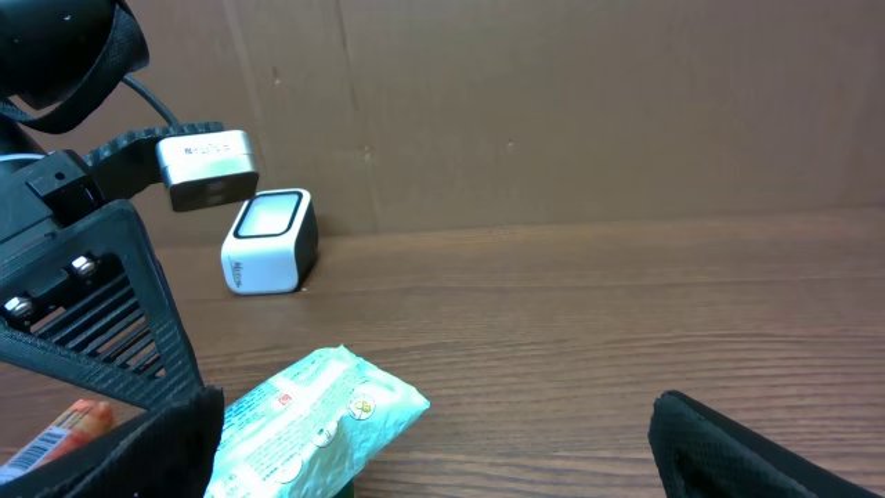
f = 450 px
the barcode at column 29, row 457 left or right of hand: Left
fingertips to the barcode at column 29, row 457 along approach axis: 11.6 cm
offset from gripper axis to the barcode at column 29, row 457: 24.5 cm to the left and 15.3 cm down
